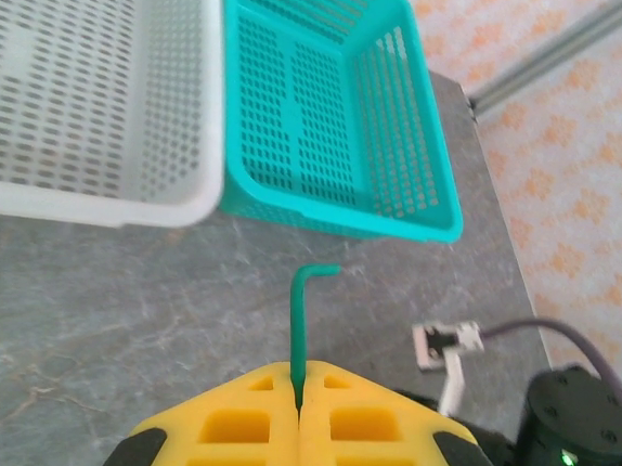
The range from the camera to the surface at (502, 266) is 0.661 m.
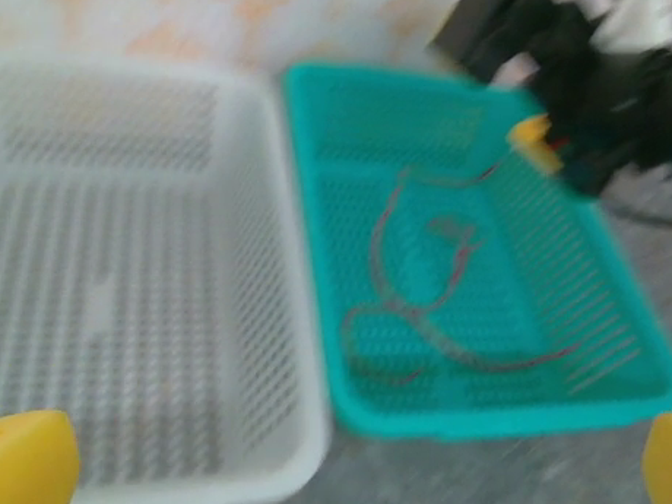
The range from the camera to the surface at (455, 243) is 0.571 m.
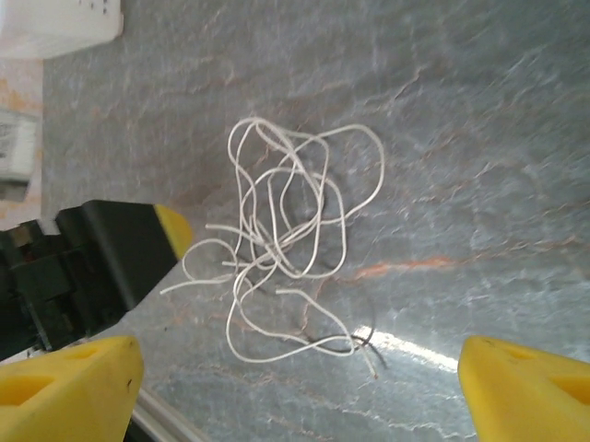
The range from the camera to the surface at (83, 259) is 0.176 m.
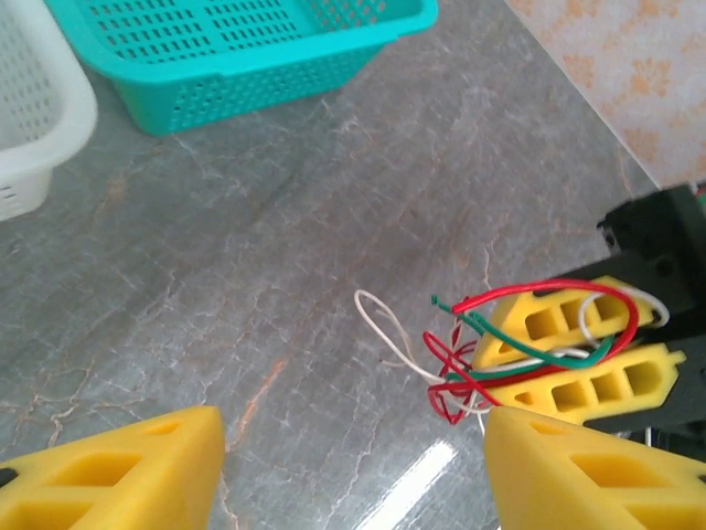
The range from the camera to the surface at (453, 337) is 0.347 m.
